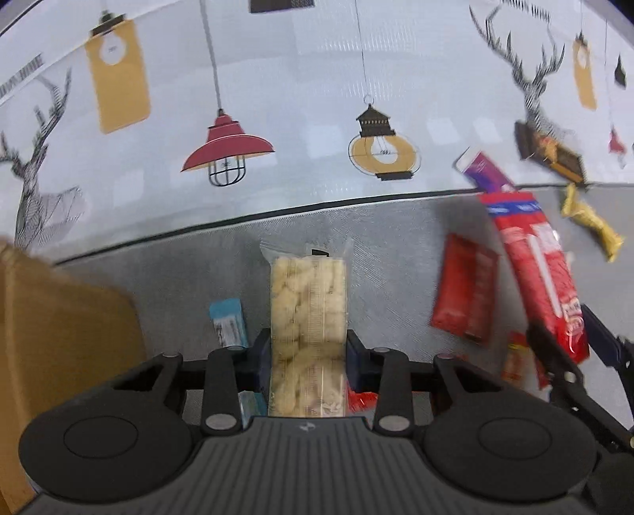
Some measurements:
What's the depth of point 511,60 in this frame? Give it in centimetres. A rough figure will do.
22 centimetres
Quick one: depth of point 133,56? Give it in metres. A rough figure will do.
0.18 metres
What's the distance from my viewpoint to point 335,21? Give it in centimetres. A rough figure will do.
20 centimetres
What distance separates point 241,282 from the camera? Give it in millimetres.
209 millimetres
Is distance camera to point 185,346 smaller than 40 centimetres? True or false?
true
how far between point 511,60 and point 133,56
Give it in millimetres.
402 millimetres
